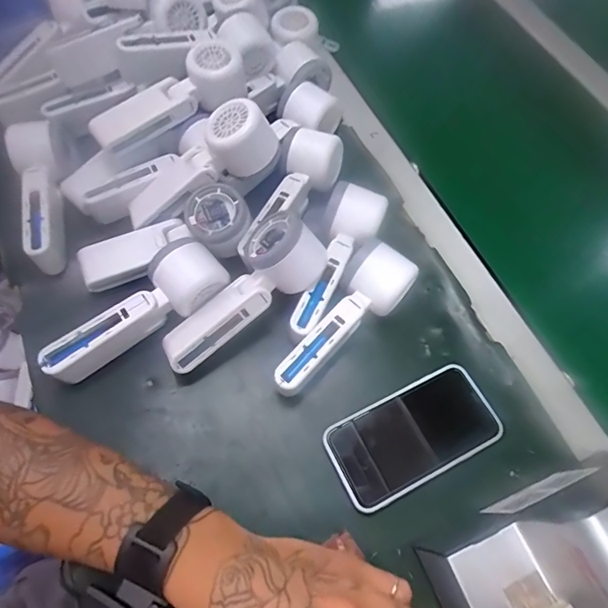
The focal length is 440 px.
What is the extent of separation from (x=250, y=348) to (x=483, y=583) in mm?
251

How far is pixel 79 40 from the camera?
431 millimetres

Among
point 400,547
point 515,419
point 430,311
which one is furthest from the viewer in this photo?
point 430,311

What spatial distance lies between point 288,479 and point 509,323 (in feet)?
0.836

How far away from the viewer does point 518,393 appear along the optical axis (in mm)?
404

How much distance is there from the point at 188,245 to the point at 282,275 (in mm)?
89

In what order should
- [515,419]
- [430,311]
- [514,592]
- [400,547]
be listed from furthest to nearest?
[430,311], [515,419], [400,547], [514,592]

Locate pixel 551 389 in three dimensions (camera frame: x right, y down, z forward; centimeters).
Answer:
(22.9, 7.9, 41.0)

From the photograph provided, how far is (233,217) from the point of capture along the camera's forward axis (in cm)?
41.1

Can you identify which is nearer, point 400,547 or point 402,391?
point 400,547

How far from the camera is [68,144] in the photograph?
1.565 feet

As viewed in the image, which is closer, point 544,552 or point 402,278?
point 544,552

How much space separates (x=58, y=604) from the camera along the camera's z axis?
431mm

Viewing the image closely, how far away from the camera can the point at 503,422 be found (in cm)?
39.1

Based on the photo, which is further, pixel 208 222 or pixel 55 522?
pixel 208 222

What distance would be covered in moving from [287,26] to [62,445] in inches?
20.06

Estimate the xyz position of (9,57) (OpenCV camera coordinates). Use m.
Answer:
(-0.288, -0.241, 0.433)

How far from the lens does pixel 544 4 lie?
825 millimetres

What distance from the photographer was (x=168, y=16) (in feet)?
1.480

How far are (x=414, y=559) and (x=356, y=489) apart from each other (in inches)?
2.69

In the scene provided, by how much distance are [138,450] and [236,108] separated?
31.4 centimetres

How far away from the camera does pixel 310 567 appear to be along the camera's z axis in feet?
0.892

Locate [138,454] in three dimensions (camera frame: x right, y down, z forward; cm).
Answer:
(-14.0, 12.7, 37.4)
